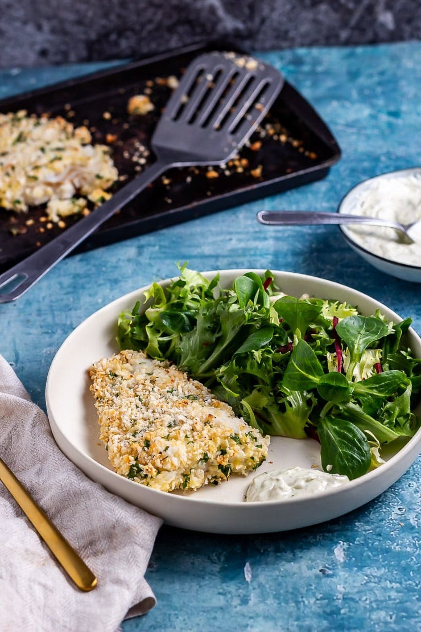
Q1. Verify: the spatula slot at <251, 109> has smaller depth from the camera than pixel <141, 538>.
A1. no

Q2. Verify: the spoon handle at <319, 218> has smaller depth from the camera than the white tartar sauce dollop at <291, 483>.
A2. no

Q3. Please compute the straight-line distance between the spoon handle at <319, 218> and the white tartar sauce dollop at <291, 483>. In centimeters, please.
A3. 25.6 centimeters

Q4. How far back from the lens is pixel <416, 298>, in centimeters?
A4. 83.9 centimeters

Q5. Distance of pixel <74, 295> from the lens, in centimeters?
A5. 86.2 centimeters

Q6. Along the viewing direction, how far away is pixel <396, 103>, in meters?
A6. 1.080 meters

